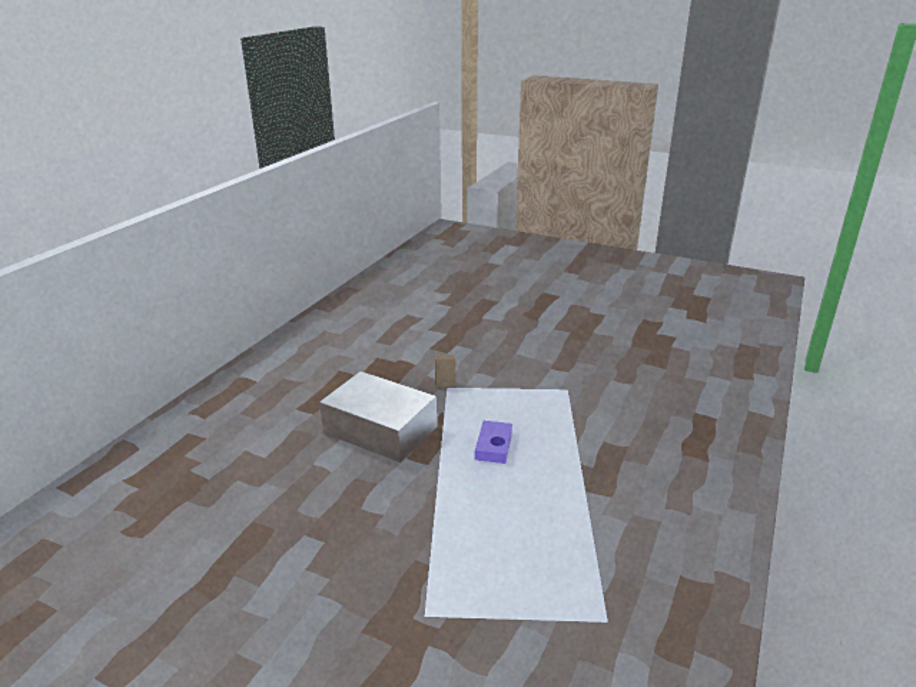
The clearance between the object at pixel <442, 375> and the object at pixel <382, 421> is 9.5 cm.
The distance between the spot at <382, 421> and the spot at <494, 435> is 17.3 cm.
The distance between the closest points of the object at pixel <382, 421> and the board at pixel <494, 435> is 7.3 cm.
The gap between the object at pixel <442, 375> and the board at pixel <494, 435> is 13.2 cm.
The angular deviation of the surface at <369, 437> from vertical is 0°.
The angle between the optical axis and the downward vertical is 60°.
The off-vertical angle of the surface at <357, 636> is 90°.
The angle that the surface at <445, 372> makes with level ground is 90°.
